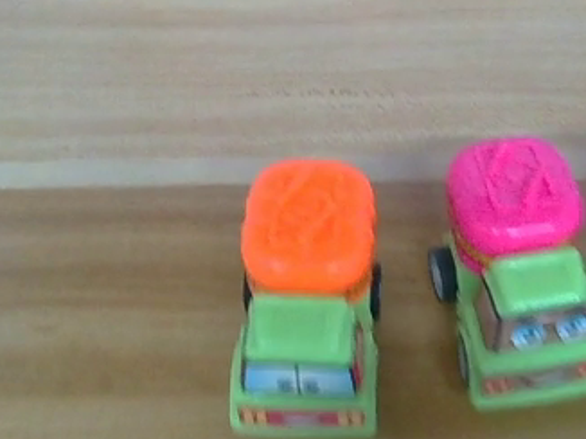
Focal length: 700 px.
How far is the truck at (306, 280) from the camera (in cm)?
14.1
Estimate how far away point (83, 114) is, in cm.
19.8
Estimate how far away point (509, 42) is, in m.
0.212
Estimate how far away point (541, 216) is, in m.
0.135
